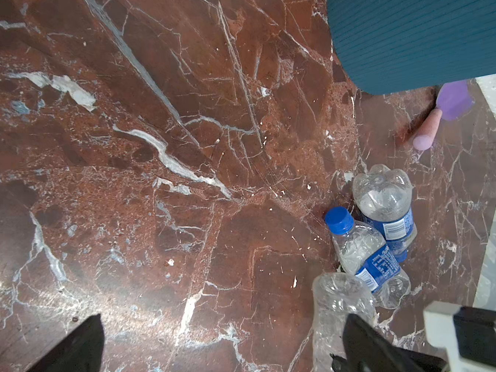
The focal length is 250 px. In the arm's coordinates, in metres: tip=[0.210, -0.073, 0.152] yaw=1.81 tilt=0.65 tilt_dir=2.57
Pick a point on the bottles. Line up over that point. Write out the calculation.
Bottles: at (368, 251)
Spot straight below the gripper: (140, 244)
Error right in the picture ≈ 0.280 m
Error up in the picture ≈ -0.033 m
Picture right, in the arm's axes = (cos(yaw), sin(yaw)) = (cos(1.81), sin(1.81)) = (-0.237, 0.972)
Picture up, in the arm's axes = (-sin(yaw), cos(yaw)) = (-0.972, -0.237)
Move = error right · picture right + error up · picture up = 0.280 · (-0.237, 0.972) + (-0.033) · (-0.972, -0.237) = (-0.034, 0.280) m
Goal = tip + move = (0.210, -0.073) + (-0.034, 0.280) = (0.176, 0.207) m
Length of the move = √((-0.034)² + 0.280²) = 0.282 m
Lined up before the move (within 0.02 m)? 0.282 ≥ 0.02, so no
